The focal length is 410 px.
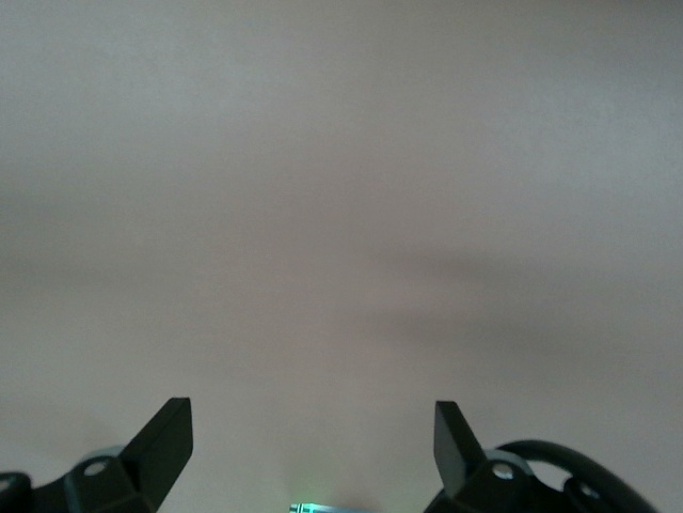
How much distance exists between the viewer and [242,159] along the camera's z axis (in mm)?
528

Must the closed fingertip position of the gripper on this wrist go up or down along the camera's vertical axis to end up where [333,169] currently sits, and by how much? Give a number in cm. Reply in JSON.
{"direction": "up", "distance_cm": 17.4}

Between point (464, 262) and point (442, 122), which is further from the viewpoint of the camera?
point (464, 262)

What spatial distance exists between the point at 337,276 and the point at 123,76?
36.7cm

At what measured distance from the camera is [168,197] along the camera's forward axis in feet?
1.770

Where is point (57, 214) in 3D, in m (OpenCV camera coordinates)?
(-0.382, -0.058, 0.545)

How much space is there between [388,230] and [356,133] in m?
0.132

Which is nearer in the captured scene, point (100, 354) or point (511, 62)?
point (511, 62)

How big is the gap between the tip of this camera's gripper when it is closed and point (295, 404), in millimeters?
486

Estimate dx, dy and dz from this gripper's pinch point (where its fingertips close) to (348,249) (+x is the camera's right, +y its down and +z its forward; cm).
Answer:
(1.7, -7.1, 39.5)

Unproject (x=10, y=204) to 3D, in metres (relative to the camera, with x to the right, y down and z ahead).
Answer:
(-0.442, -0.071, 0.541)

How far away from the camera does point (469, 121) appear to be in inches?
20.33

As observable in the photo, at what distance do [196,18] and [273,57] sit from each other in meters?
0.099

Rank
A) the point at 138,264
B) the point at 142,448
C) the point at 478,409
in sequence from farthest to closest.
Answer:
the point at 478,409, the point at 138,264, the point at 142,448

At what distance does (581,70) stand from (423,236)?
0.275 metres

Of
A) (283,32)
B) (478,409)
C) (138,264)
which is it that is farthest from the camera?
(478,409)

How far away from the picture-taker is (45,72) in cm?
50.1

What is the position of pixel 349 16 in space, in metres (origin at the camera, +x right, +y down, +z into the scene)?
(0.006, -0.286, 0.485)

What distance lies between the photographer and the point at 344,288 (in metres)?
0.571

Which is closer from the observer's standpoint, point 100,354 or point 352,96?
point 352,96

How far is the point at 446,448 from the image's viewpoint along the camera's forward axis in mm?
130

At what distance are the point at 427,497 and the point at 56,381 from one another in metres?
0.601

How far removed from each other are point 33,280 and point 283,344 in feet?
1.173

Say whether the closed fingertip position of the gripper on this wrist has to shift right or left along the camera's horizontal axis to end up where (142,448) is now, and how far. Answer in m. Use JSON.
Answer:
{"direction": "left", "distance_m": 0.046}

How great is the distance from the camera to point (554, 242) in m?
0.552

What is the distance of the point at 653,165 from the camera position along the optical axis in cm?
52.1

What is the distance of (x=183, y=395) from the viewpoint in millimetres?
614
